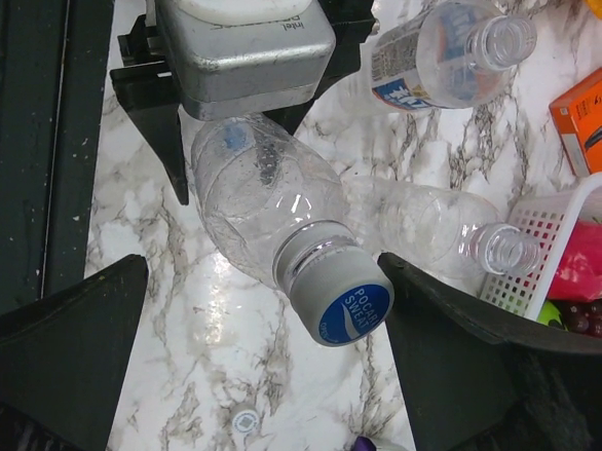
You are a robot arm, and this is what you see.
<question>Would it be correct to say the whitish round plastic cap at [245, 415] sits farther from the lens than the labelled bottle at [271, 204]?</question>
<answer>yes</answer>
<question>If they were exactly equal in size, which would fill more of the frame: the labelled bottle at [271, 204] or the whitish round plastic cap at [245, 415]?</question>
<answer>the labelled bottle</answer>
